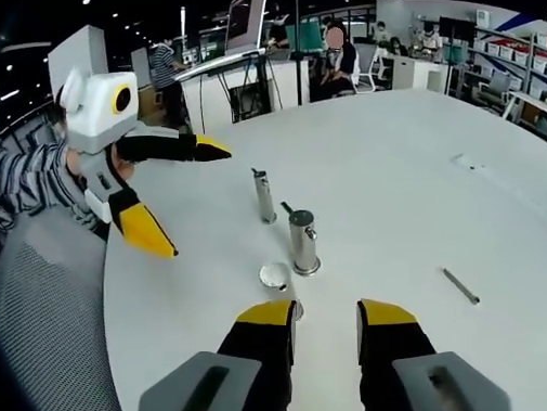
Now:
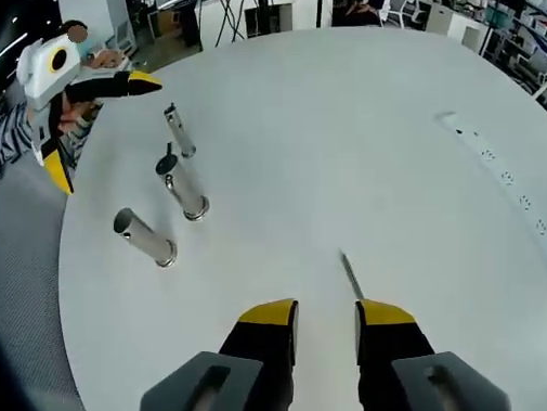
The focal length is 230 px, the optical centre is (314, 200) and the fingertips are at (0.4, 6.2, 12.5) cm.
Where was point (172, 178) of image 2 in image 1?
[312, 230]
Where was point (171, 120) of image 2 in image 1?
[265, 184]
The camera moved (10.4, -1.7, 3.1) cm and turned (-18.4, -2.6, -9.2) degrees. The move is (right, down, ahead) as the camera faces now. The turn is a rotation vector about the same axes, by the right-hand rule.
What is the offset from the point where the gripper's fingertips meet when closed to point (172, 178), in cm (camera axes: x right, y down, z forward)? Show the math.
In image 1: (312, 230)
Lens distortion: too large to triangulate
Depth by eye ≈ 13.5 cm
Right of the camera ≈ -9.7 cm
Down from the camera ≈ -1.5 cm
From the fingertips = (right, down, depth) − fingertips = (-9.7, -1.5, 13.5) − (0.4, 6.2, 12.5) = (-10.1, -7.7, 1.0) cm
Would closing now pinch that exact spot? no
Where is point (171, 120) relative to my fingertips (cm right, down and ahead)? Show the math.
In image 1: (265, 184)
Lens distortion: too large to triangulate
Depth by eye ≈ 17.9 cm
Right of the camera ≈ -13.6 cm
Down from the camera ≈ -7.6 cm
From the fingertips = (right, down, depth) − fingertips = (-13.6, -7.6, 17.9) − (0.4, 6.2, 12.5) = (-14.0, -13.8, 5.4) cm
Would closing now pinch that exact spot? no
